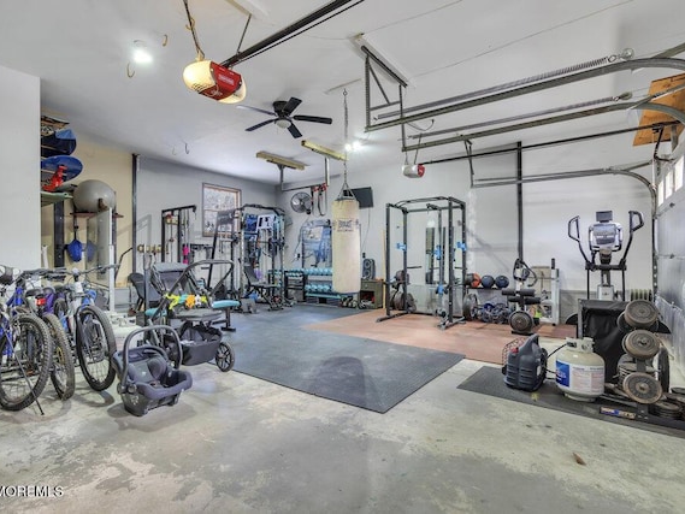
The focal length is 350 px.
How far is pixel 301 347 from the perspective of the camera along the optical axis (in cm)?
481

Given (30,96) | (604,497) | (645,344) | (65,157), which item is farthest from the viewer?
(65,157)

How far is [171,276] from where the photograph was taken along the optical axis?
15.0ft

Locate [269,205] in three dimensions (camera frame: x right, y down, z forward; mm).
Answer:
(-2354, -1647, 11028)

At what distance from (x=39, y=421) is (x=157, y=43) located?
3700mm

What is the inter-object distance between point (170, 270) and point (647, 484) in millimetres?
4708

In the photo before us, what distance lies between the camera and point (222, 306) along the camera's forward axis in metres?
4.66

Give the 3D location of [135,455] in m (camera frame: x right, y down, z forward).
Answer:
(-1.31, 1.26, 2.16)

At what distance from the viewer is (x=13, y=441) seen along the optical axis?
2.30 metres

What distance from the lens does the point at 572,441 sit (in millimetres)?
2434

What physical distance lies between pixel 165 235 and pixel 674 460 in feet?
28.8

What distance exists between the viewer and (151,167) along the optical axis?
794cm

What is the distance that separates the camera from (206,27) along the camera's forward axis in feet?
11.1

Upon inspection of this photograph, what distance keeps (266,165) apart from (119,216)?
3.49m

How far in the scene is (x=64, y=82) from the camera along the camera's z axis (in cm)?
439

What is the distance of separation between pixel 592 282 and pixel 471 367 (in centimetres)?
424

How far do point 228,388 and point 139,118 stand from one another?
188 inches

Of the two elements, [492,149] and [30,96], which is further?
[492,149]

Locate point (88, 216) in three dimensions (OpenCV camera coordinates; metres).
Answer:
(-4.91, -0.79, 6.56)

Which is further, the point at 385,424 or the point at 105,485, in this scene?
the point at 385,424

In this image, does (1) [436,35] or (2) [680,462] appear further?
(1) [436,35]

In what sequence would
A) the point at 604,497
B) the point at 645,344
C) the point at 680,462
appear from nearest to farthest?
the point at 604,497 → the point at 680,462 → the point at 645,344

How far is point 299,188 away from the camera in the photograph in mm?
10776
